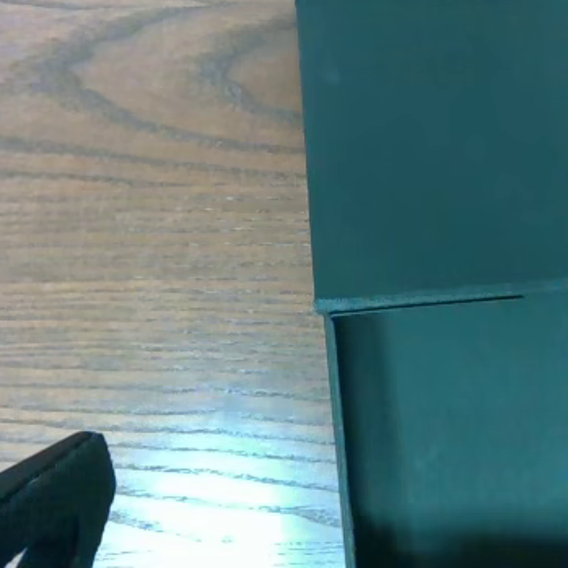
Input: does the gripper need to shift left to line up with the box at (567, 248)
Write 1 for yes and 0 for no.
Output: 0
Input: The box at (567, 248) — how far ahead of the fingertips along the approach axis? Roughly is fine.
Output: 12 cm.
